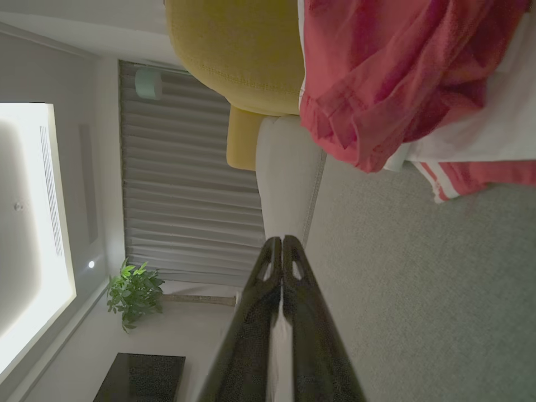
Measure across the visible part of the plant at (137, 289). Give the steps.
Actual size ≈ 70.3 cm
Edge pixels: (113, 310), (157, 274)
Apparent size = √((157 - 113)² + (310 - 274)²) = 57 px
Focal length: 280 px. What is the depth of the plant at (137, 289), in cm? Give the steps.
Distance from the camera = focal length × actual size / apparent size = 280 × 70.3 / 57 = 345.3 cm
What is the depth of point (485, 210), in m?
0.139
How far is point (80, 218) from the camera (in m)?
3.386
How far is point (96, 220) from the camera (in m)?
3.769
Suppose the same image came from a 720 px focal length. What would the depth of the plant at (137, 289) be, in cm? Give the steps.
Distance from the camera = focal length × actual size / apparent size = 720 × 70.3 / 57 = 888.0 cm
